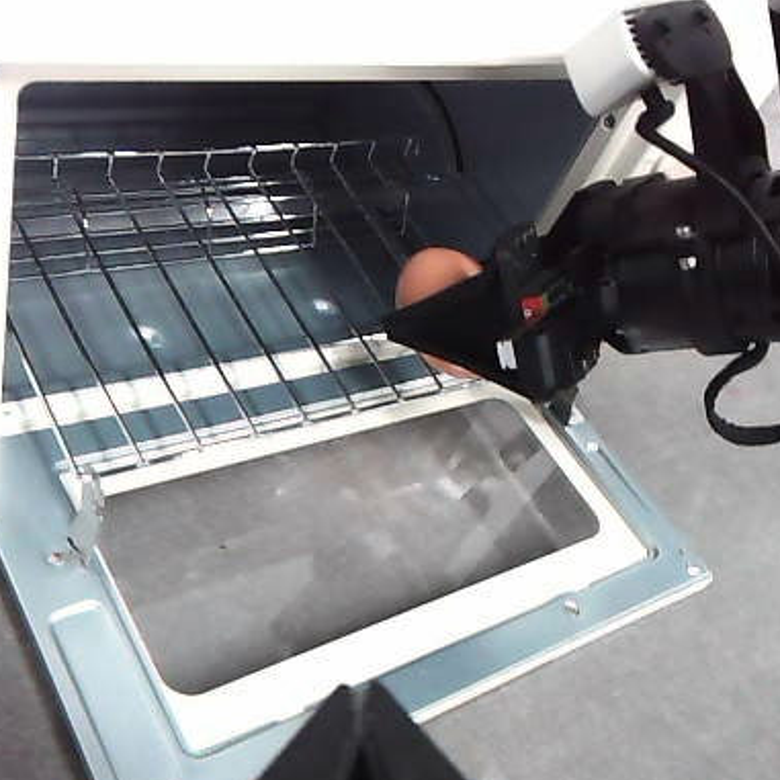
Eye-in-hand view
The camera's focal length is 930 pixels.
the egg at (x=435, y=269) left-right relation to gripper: right
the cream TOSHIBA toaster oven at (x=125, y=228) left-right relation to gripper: left
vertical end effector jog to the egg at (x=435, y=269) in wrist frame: up: 0.6 inches
